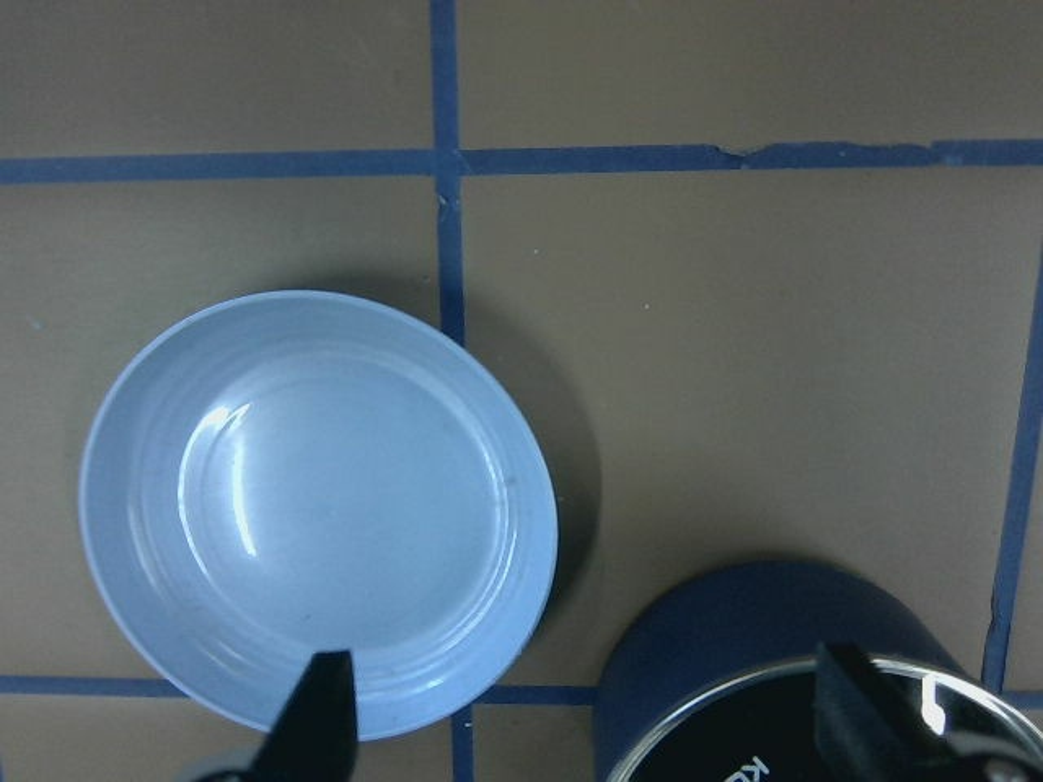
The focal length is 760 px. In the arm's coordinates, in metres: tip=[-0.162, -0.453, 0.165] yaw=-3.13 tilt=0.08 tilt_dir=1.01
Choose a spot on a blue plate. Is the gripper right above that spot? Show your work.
Blue plate: pixel (310, 476)
Where the gripper would land: (572, 461)
Error right in the picture ≈ -0.114 m
Error up in the picture ≈ -0.006 m
Picture right, in the arm's axes = (cos(yaw), sin(yaw)) = (cos(-3.13), sin(-3.13)) = (-1.000, -0.012)
Picture up, in the arm's axes = (-sin(yaw), cos(yaw)) = (0.012, -1.000)
Move = error right × picture right + error up × picture up = -0.114 × (-1.000, -0.012) + (-0.006) × (0.012, -1.000) = (0.114, 0.007) m
New position = tip + move = (-0.162, -0.453) + (0.114, 0.007) = (-0.048, -0.446) m
Length of the move = √(0.114² + 0.007²) = 0.114 m
Lined up (within 0.02 m)? 0.114 ≥ 0.02, so no
